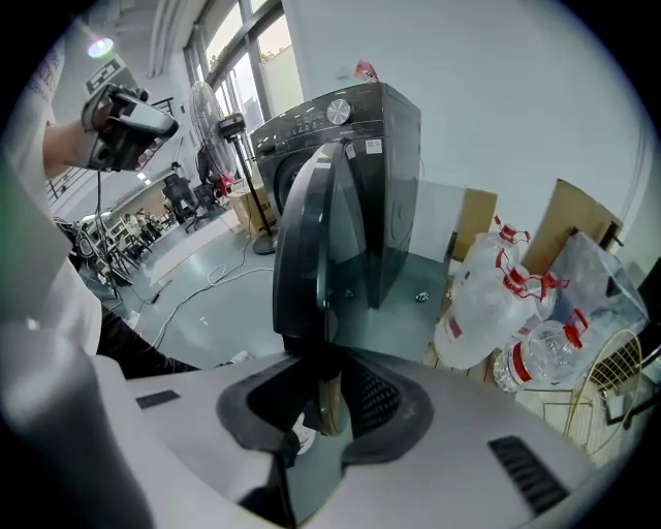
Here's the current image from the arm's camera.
Which is nearer to the camera, would you say: the machine at pixel (x=362, y=156) or the surface at (x=226, y=278)? Answer in a sentence.
Answer:
Of the machine at pixel (x=362, y=156) and the surface at (x=226, y=278), the lower depth value goes to the machine at pixel (x=362, y=156).
the surface at (x=303, y=161) further than 0.8 meters from cam
(yes/no)
Answer:
No
the depth at the surface at (x=234, y=333)? Answer in a sentence.
Answer:
The surface at (x=234, y=333) has a depth from the camera of 0.803 meters.
Give me the range from the camera to the surface at (x=215, y=188). Answer in a sentence.
Answer:
The surface at (x=215, y=188) has a depth from the camera of 2.530 meters.
Which of these is closer to the viewer: the surface at (x=458, y=266) or the surface at (x=286, y=169)? Answer in a sentence.
Answer:
Between the surface at (x=458, y=266) and the surface at (x=286, y=169), the one closer to the camera is the surface at (x=286, y=169).
Tell me if the surface at (x=392, y=272) is nearer to the camera than 2 meters. (yes/no)
Answer:
Yes
How far is the machine at pixel (x=362, y=156) to the surface at (x=392, y=272)? Answer in a sentence.
Answer:
A straight line from the machine at pixel (x=362, y=156) to the surface at (x=392, y=272) would be 0.545 meters long.
